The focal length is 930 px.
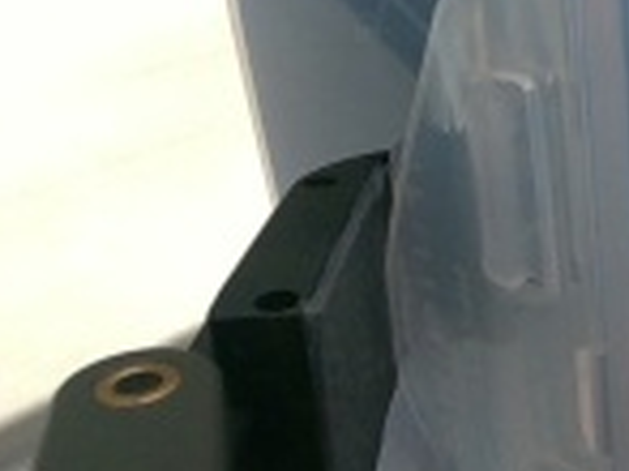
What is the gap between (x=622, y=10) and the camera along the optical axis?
0.088 meters

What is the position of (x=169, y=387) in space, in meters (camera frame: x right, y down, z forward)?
(-0.011, 0.012, 0.077)

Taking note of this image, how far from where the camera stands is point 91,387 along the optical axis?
7.9 centimetres

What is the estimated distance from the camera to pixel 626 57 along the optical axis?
0.089 meters

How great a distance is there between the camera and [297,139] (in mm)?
150

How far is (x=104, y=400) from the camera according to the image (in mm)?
77

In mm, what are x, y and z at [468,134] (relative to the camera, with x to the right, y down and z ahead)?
(17, -11, 104)

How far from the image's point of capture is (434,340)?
0.405 ft

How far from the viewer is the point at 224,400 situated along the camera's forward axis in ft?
0.247

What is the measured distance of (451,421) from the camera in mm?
128

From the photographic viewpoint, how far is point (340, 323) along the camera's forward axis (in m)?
0.087

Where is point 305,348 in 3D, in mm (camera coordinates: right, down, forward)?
(0, 10, 80)
